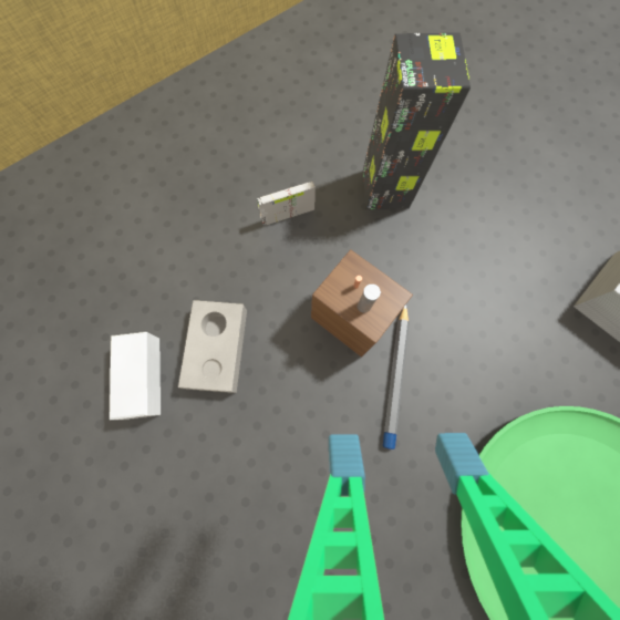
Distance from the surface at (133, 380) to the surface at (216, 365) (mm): 67
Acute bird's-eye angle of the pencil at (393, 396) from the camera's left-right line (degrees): 80
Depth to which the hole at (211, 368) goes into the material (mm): 4
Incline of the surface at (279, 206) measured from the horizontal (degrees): 90
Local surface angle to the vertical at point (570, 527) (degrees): 90
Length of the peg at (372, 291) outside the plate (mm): 35
